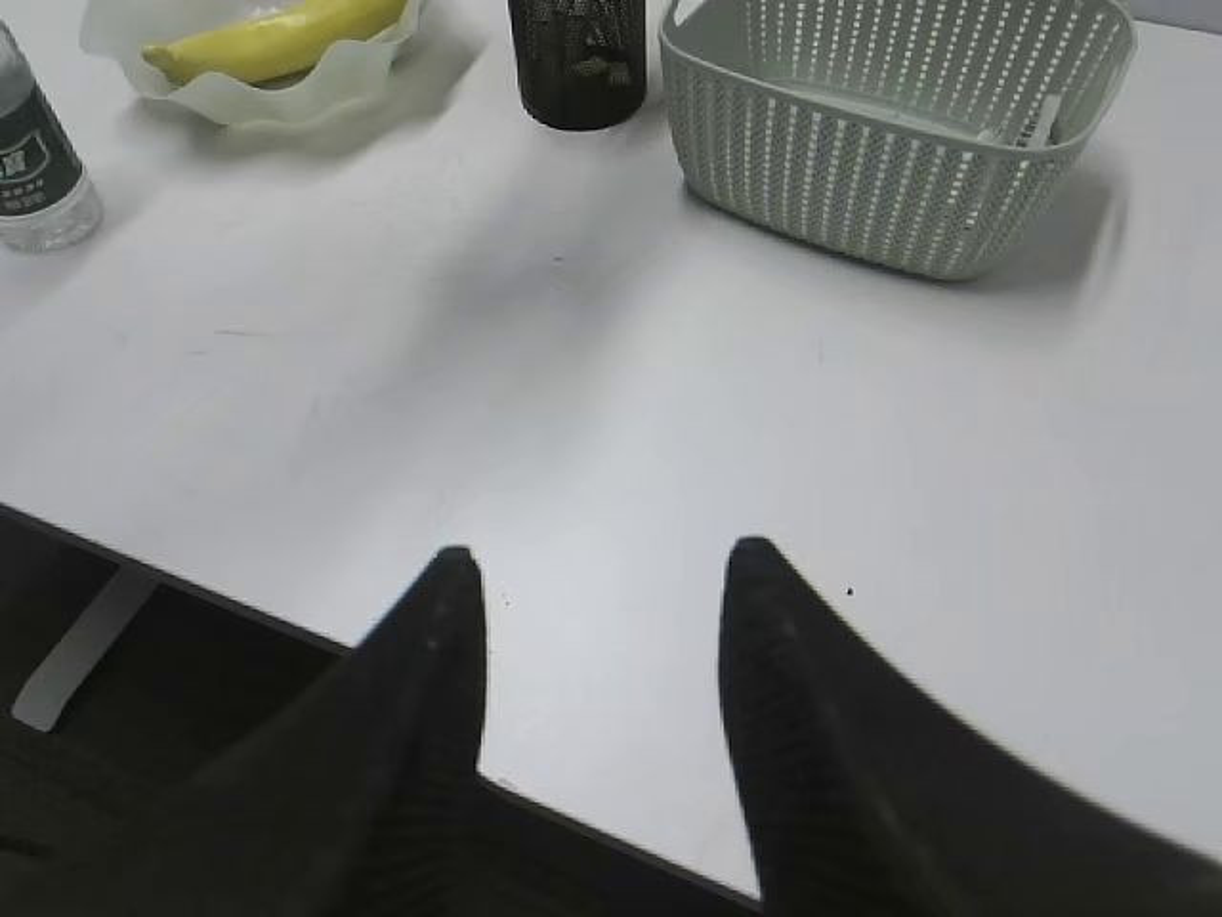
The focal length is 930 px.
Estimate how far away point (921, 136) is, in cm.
38.6
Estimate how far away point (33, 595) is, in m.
1.133
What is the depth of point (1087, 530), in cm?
36.9
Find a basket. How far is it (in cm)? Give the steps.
Location: (879, 155)
Edges: (673, 140), (1087, 140)
Apparent span = 1087 − 673 = 414 px
Physical span ≈ 18.6 cm
Distance = focal length × physical span ÷ apparent span = 930 × 18.6 ÷ 414 = 41.8 cm
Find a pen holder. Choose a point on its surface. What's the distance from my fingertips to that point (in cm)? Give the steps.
Where the fingertips would meet: pixel (606, 619), depth ≈ 12.1 cm
Pen holder: pixel (577, 58), depth ≈ 51.0 cm
Forward = object depth − fingertip depth = 51.0 − 12.1 = 38.9 cm
Right of the fingertips ≈ -1.9 cm
Down from the fingertips ≈ -22.3 cm
Total distance = √(forward² + right² + down²) = √(38.9² + (-1.9)² + (-22.3)²) = 44.9 cm
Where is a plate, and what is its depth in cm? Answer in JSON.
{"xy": [270, 92], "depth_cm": 51.6}
